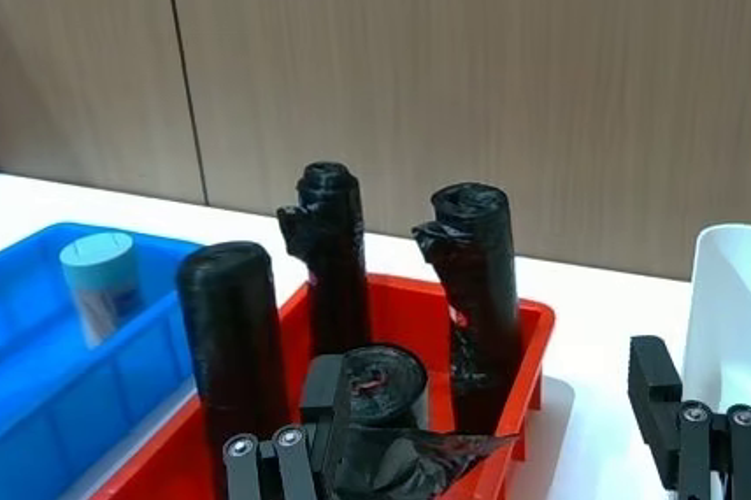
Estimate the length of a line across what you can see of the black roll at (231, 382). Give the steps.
Physical span ≈ 4.1 cm
Opposite edges: (197, 387), (283, 377)
Span in pixels = √((283 - 197)² + (387 - 377)²) = 87 px
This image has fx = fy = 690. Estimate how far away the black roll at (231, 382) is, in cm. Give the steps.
Distance from the camera = focal length × physical span / span in pixels = 690 × 4.1 / 87 = 32.5 cm
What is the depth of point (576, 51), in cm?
57.2
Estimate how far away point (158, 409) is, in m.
0.47
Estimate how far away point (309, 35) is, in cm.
64.7
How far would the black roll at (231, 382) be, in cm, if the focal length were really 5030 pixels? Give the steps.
Distance from the camera = focal length × physical span / span in pixels = 5030 × 4.1 / 87 = 237.0 cm
